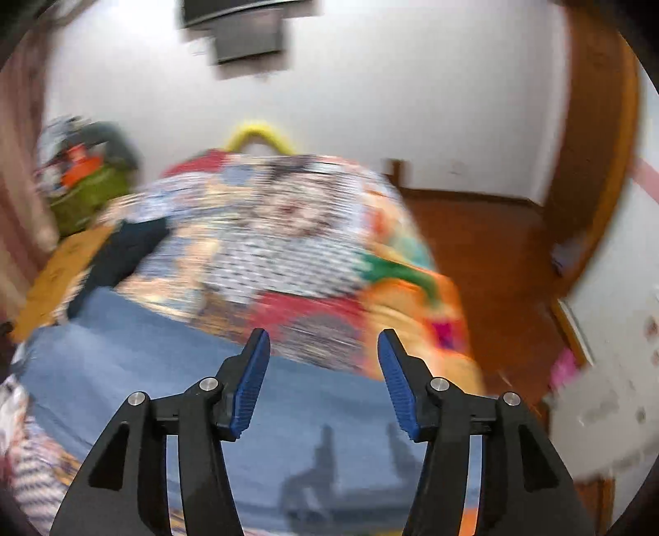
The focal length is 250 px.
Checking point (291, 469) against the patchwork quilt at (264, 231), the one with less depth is point (291, 469).
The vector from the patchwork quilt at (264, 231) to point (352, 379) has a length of 0.313 meters.
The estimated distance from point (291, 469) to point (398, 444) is 0.113 meters.
